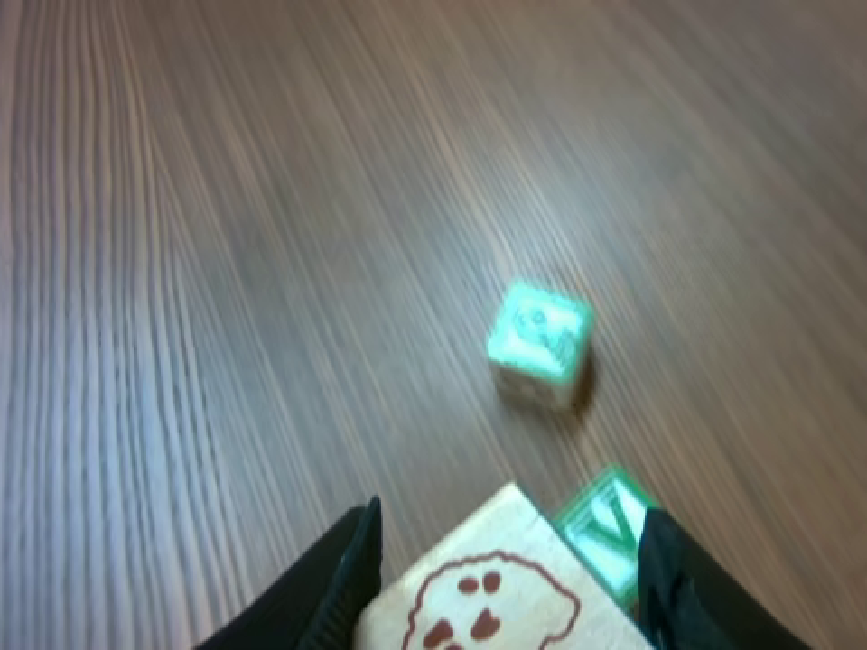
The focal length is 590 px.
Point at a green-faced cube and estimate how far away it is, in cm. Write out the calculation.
Location: (540, 336)
Edges: (494, 330), (586, 361)
Size in the image = √((586 - 494)² + (361 - 330)²) = 97 px
True size ≈ 3.2 cm
Depth = focal length · true size / size in the image = 590 · 3.2 / 97 = 19.5 cm
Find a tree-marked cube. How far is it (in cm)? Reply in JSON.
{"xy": [600, 522], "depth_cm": 16.9}
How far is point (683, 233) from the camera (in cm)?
23.7
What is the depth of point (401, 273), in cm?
24.1
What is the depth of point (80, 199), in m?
0.270
